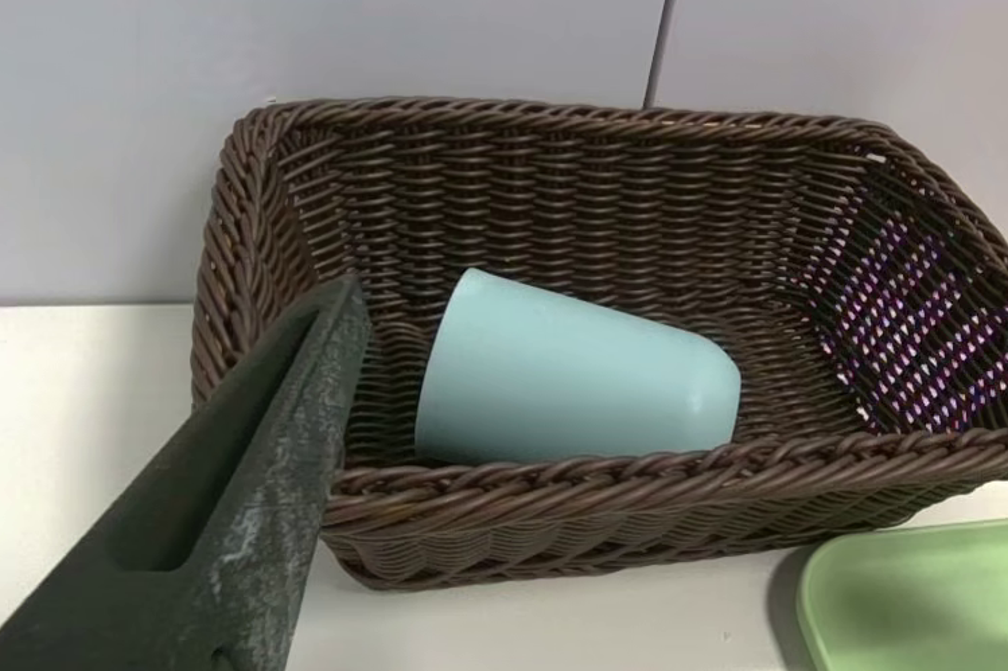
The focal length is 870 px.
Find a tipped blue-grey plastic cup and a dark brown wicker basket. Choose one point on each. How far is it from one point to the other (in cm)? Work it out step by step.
Tipped blue-grey plastic cup: at (568, 375), depth ≈ 28.7 cm
Dark brown wicker basket: at (595, 166), depth ≈ 37.8 cm
Difference in the image plane ≈ 8.7 cm
Depth difference = 37.8 - 28.7 = 9.1 cm
Distance = √(difference in the image plane² + depth difference²) = √(8.7² + 9.1²) = 12.6 cm
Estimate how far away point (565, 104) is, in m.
0.37
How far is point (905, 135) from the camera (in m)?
0.42
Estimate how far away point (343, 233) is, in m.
0.36
